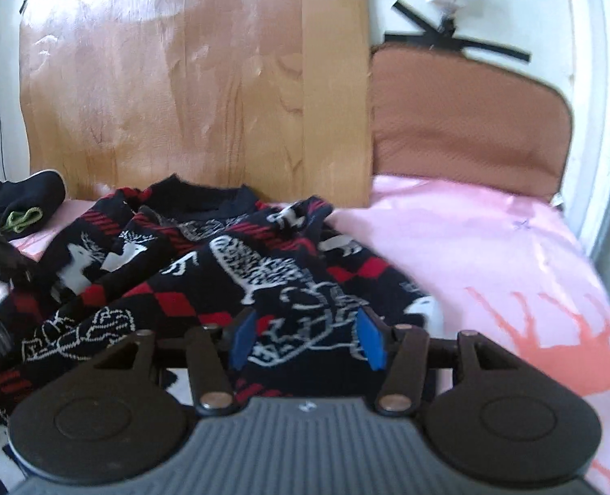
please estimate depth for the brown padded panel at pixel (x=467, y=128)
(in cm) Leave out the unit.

33.6

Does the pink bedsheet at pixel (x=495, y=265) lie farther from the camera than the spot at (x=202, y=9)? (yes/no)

No.

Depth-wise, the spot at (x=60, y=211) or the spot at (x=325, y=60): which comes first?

spot at (x=325, y=60)

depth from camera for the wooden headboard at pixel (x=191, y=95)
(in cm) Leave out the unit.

38.4

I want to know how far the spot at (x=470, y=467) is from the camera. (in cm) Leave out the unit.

3.5

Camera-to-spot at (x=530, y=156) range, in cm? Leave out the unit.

33.5

